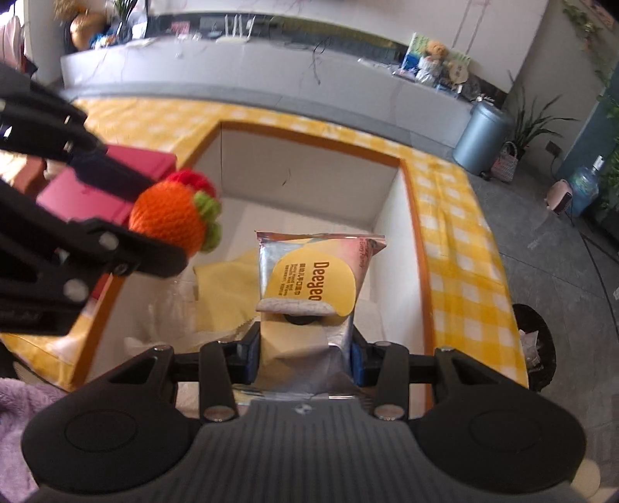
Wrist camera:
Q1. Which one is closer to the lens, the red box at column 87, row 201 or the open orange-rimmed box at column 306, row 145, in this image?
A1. The red box.

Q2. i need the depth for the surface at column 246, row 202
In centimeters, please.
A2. Approximately 37.0cm.

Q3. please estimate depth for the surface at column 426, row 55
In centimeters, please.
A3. Approximately 130.0cm.

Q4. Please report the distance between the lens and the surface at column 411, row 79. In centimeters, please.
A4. Approximately 137.5cm.

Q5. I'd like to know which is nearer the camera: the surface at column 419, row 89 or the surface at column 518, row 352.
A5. The surface at column 518, row 352.

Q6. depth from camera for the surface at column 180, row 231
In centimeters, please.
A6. Approximately 13.5cm.

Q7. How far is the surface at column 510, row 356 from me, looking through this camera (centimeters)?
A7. Approximately 29.8cm.

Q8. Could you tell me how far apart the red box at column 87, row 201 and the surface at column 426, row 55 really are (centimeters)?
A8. Approximately 185.7cm.

